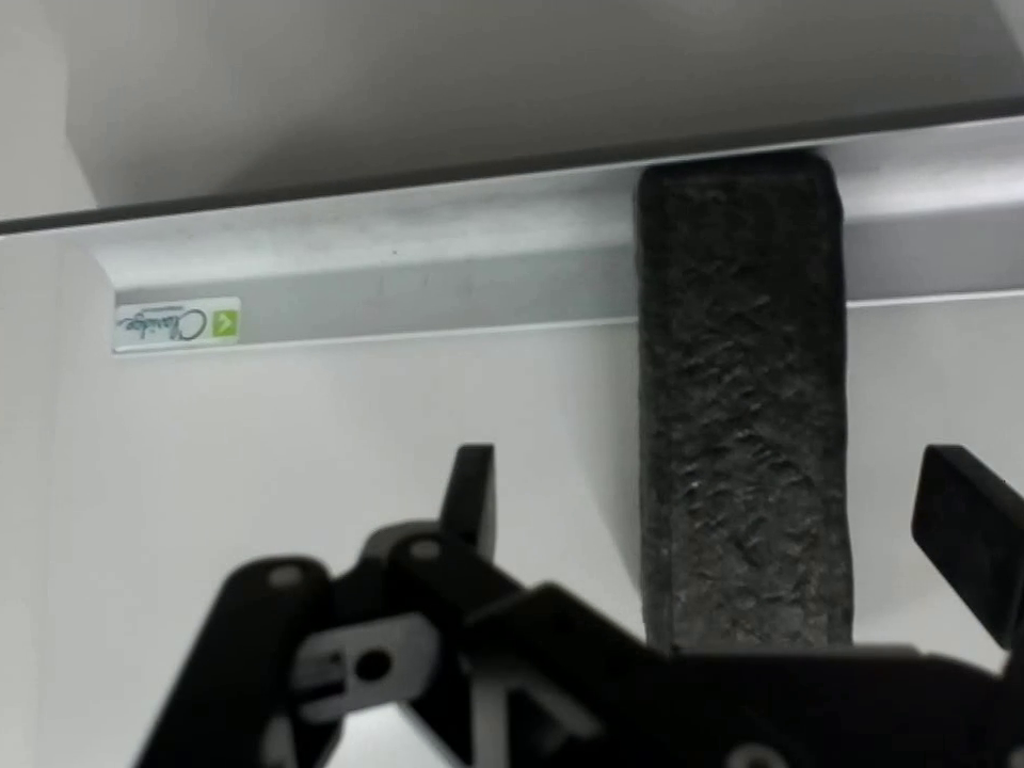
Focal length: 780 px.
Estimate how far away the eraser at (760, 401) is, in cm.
18.5
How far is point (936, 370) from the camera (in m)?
0.218
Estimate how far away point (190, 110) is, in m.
0.291
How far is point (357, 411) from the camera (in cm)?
26.2
